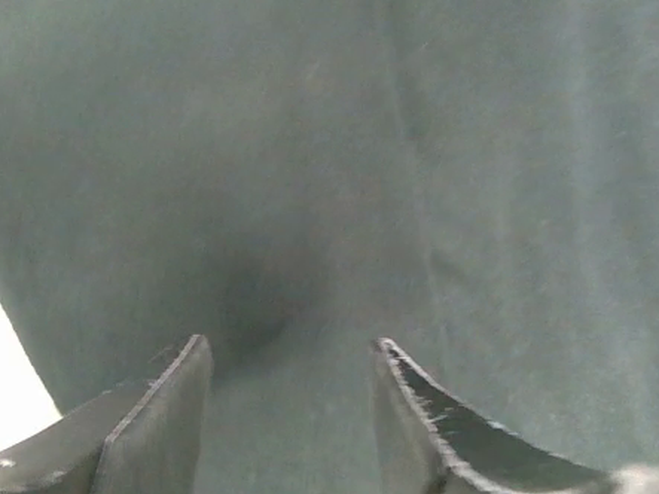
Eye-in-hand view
Out of point (179,234) and point (618,323), which is closer in?
(A) point (179,234) (B) point (618,323)
(A) point (179,234)
Does point (386,220) appear closer to the camera than point (631,384) in this picture?
(A) No (B) Yes
(B) Yes
what is distance between point (618,323) and point (386,220)
(A) 62 mm (B) 115 mm
(B) 115 mm
If I'm looking through this camera, how far away is point (229,412)?
(A) 178 mm (B) 311 mm
(A) 178 mm
Which is closer: point (391,378), point (48,482)?
(A) point (48,482) (B) point (391,378)
(A) point (48,482)
How much distance lies between point (631,384) and point (229,412), point to point?
(A) 168 mm (B) 347 mm (C) 242 mm (D) 499 mm
(A) 168 mm
